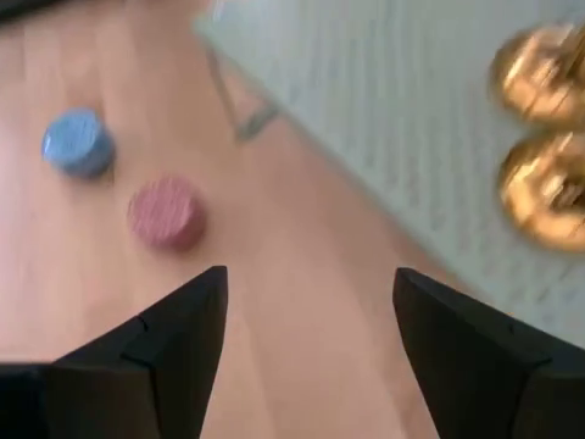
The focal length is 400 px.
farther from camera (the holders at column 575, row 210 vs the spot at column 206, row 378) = holders at column 575, row 210
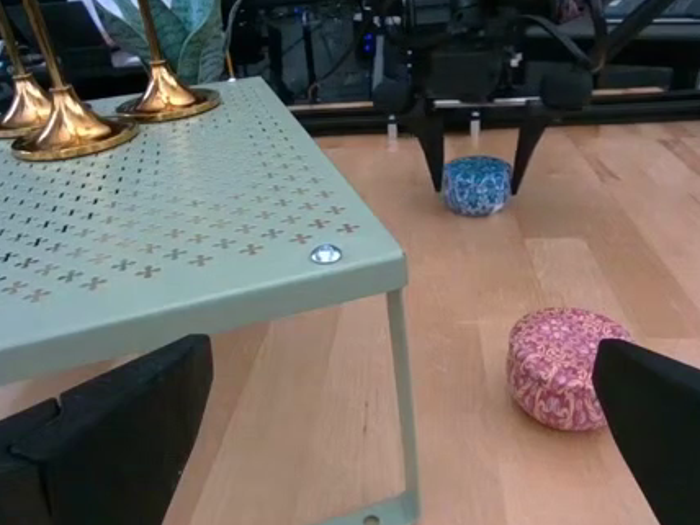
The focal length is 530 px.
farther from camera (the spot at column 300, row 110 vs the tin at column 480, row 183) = spot at column 300, row 110
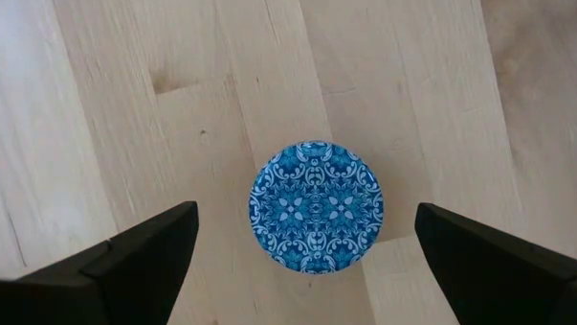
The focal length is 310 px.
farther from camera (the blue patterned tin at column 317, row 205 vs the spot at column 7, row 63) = spot at column 7, row 63
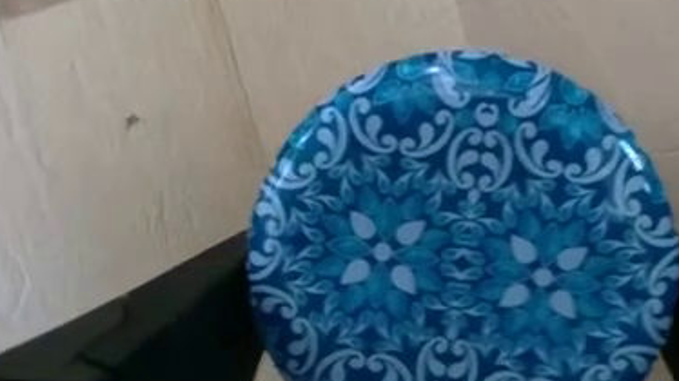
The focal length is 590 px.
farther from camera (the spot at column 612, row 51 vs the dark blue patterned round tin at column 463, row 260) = spot at column 612, row 51
